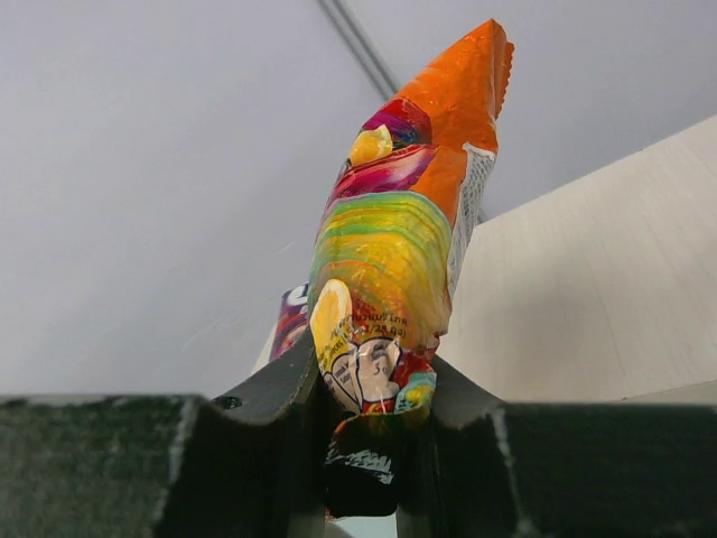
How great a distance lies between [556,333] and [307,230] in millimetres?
569

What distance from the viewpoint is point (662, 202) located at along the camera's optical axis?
26.4cm

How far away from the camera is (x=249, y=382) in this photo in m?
0.087

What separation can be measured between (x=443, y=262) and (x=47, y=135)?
2.286 feet

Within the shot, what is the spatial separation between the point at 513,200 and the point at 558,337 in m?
0.593

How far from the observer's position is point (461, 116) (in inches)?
4.35

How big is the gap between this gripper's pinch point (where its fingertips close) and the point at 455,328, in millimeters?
164

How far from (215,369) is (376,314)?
0.710 m

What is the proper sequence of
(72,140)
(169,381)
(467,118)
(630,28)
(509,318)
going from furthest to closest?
(169,381) > (72,140) > (630,28) > (509,318) > (467,118)

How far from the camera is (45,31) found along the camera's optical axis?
22.88 inches

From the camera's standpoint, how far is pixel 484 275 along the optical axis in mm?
324

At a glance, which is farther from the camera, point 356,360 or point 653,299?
point 653,299

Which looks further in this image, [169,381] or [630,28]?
[169,381]

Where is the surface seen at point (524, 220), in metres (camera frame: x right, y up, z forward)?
(0.127, 0.040, 0.345)

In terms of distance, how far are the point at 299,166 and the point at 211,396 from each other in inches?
16.28

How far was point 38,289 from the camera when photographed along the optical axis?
0.609 m

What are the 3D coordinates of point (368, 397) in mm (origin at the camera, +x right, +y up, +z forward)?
(1, -23, 79)

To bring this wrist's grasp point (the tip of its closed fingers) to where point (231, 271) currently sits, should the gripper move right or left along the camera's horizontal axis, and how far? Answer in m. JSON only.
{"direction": "left", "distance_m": 0.215}

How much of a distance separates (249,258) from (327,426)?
26.35 inches

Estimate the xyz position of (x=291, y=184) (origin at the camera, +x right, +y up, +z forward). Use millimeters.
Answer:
(-121, 147, 740)

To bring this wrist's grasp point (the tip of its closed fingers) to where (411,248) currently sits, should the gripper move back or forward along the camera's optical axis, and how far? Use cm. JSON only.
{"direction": "back", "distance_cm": 6.2}

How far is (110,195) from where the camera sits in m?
0.631

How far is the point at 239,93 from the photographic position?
685 mm

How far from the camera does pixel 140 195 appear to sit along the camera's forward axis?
0.646 m

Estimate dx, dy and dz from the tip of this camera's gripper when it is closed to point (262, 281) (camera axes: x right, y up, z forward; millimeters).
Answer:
(-169, -1, 592)

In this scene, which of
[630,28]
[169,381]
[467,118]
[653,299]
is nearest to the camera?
[467,118]
